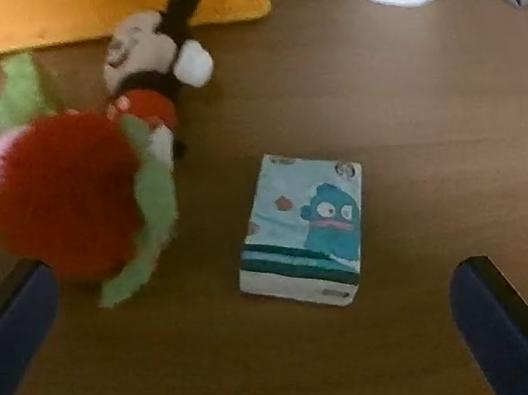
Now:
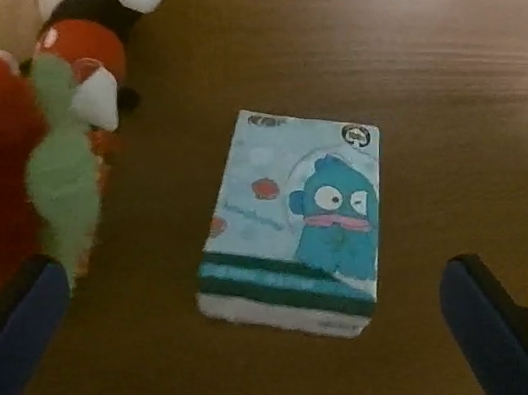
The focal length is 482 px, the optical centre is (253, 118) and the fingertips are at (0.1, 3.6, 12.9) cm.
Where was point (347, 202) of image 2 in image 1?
[339, 212]
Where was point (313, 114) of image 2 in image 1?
[317, 156]
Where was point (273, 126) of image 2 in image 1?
[287, 164]
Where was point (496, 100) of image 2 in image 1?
[477, 140]
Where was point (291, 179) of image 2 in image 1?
[301, 198]
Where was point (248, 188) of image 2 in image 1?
[272, 204]
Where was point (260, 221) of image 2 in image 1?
[281, 225]
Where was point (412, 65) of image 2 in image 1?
[404, 117]
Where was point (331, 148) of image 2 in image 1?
[327, 178]
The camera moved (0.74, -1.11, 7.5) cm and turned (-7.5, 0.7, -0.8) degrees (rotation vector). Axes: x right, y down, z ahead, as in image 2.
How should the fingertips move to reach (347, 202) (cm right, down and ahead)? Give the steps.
Same point in image 1: (339, 212)
Lens distortion: small
Corrected for the turn = (339, 212) rotated by (7.5, -0.7, 0.8) degrees = (331, 149)
Parallax in y = 149 − 202 = -53 px
Pixels from centre = 149 − 118 = 31 px
Depth = (focal length × move down − pixels from centre × move ahead) / parallax = (482 × (-1.11) − 31 × 7.5) / (-53) = (-535.02 − 232.5) / (-53) = -767.52 / (-53) = 14.5 cm
Right of the camera = (x − centre x) × depth / focal length = (347 − 253) × 14.5 / 482 = 2.8 cm
Down from the camera = (y − centre y) × depth / focal length = (202 − 118) × 14.5 / 482 = 2.5 cm
From the fingertips = (right, down, depth) − fingertips = (2.8, 2.5, 14.5) − (0.1, 3.6, 12.9) = (2.7, -1.1, 1.6) cm
Is that point where the fingertips would close? no
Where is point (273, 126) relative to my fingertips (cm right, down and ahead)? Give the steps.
Same point in image 1: (287, 164)
Lens distortion: small
Corrected for the turn = (287, 164) rotated by (7.5, -0.7, 0.8) degrees = (281, 101)
Parallax in y = 101 − 126 = -25 px
Pixels from centre = 101 − 118 = -17 px
Depth = (focal length × move down − pixels from centre × move ahead) / parallax = (482 × (-1.11) − (-17) × 7.5) / (-25) = (-535.02 − (-127.5)) / (-25) = -407.52 / (-25) = 16.3 cm
Right of the camera = (x − centre x) × depth / focal length = (273 − 253) × 16.3 / 482 = 0.7 cm
Down from the camera = (y − centre y) × depth / focal length = (126 − 118) × 16.3 / 482 = 0.3 cm
From the fingertips = (right, down, depth) − fingertips = (0.7, 0.3, 16.3) − (0.1, 3.6, 12.9) = (0.6, -3.3, 3.4) cm
Is that point where the fingertips would close? no
